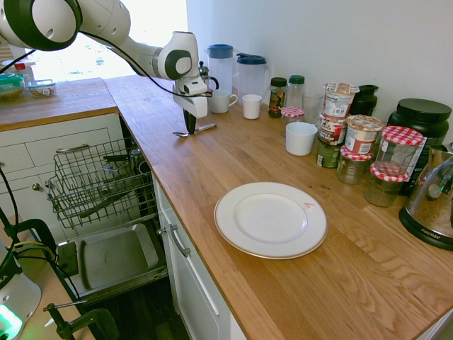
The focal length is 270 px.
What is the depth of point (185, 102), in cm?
94.7
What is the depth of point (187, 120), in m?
1.012
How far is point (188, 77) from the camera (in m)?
0.876
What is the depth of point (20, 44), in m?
0.464
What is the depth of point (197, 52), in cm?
85.9
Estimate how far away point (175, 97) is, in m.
1.013
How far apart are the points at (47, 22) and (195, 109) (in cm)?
50.0
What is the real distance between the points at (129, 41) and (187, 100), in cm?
25.4
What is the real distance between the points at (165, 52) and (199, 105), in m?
0.189
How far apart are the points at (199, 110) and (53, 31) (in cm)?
49.9
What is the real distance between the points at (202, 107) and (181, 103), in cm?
13.0
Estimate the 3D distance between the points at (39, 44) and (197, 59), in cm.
50.7
